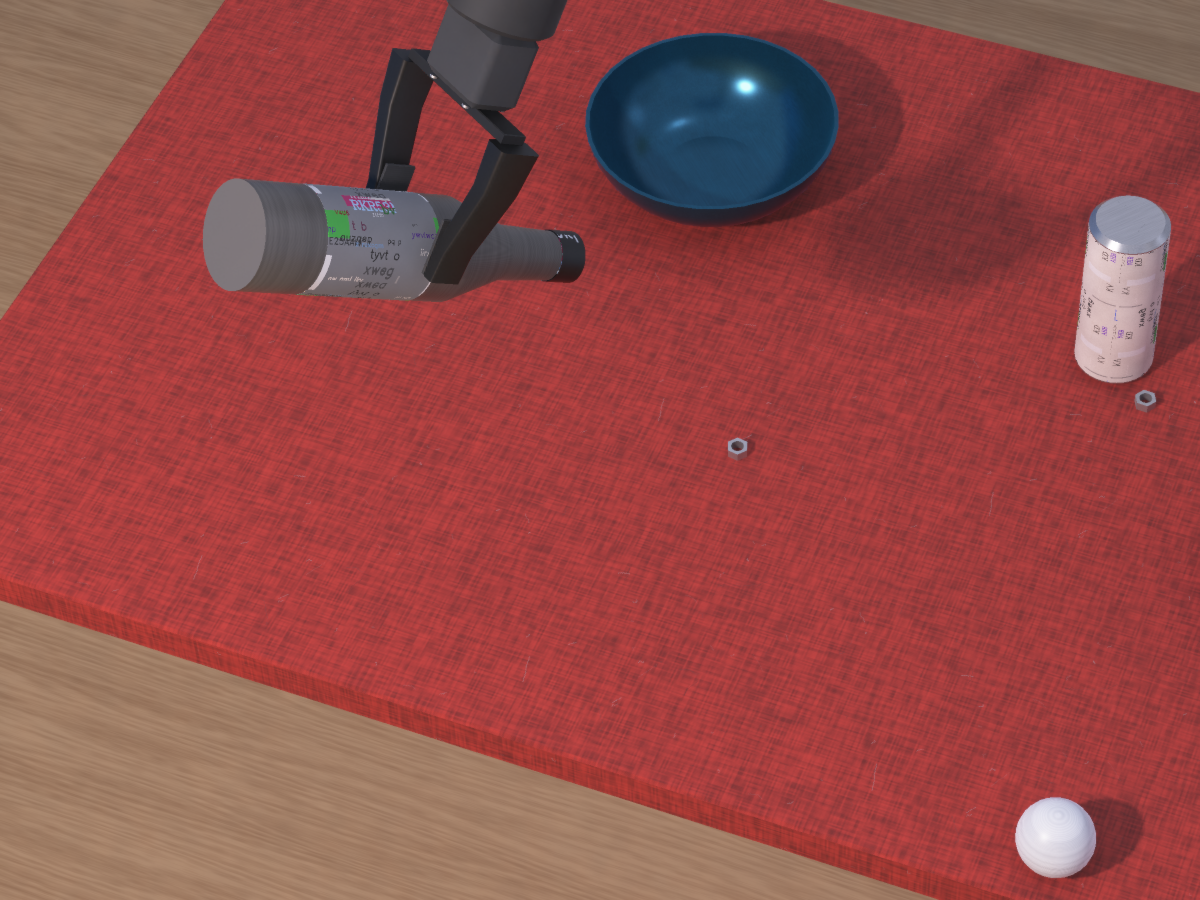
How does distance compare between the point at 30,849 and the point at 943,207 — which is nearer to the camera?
the point at 943,207

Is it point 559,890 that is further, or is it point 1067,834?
point 559,890

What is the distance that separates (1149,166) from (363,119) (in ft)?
1.872

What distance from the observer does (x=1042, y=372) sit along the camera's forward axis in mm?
2272

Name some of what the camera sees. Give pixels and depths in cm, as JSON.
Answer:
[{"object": "nut", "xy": [1143, 405], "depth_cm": 224.1}]

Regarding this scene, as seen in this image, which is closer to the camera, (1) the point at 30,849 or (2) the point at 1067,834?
(2) the point at 1067,834

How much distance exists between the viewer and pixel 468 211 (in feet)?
5.892

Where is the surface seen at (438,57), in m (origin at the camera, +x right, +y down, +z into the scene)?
(-0.087, -0.212, 1.810)

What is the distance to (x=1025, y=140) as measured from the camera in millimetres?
2418

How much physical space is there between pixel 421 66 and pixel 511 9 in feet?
0.302

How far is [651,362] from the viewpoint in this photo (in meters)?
2.290

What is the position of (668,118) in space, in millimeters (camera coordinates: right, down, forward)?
(50, -240, 2429)

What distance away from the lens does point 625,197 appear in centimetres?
234.6

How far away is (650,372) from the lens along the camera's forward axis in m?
2.284

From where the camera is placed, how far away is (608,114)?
240.0 centimetres

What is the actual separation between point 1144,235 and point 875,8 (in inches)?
69.42

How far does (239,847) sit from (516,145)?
1.503 meters

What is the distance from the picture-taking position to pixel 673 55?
2424 mm
